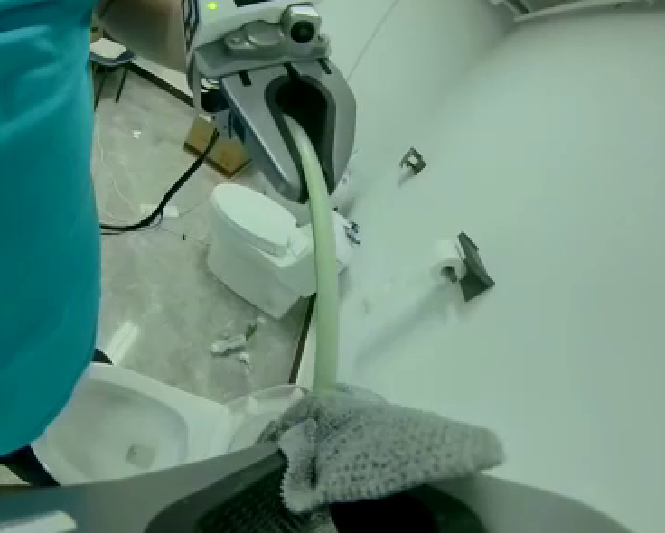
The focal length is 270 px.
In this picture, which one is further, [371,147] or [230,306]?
[371,147]

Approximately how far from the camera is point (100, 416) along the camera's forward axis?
22.45 inches

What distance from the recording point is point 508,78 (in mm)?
1342

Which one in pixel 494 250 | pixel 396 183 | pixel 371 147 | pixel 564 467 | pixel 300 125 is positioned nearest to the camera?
pixel 300 125

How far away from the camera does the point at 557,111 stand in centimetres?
83.0

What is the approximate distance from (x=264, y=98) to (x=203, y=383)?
124.0cm

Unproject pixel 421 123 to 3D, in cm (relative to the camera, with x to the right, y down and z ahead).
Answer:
(77.0, -125.9, 224.3)

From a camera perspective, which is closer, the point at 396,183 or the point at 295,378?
the point at 295,378

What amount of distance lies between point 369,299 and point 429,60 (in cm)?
242.0

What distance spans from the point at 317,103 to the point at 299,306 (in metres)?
1.609

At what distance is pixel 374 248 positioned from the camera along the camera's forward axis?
151.1cm

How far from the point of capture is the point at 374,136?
101.24 inches

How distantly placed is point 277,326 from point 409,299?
864mm

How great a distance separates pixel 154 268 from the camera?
4.289 feet

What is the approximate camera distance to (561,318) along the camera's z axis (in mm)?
468

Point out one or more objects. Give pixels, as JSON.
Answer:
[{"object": "grey knit cloth", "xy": [382, 448]}]

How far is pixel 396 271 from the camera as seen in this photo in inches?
45.95

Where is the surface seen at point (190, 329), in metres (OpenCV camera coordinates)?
(-0.696, 0.296, 1.222)
